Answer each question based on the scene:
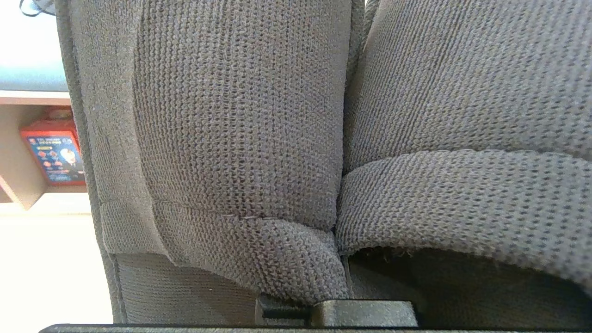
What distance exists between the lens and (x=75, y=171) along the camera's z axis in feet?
2.934

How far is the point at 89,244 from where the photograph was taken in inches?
32.58

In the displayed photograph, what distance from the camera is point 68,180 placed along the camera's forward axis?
906 mm
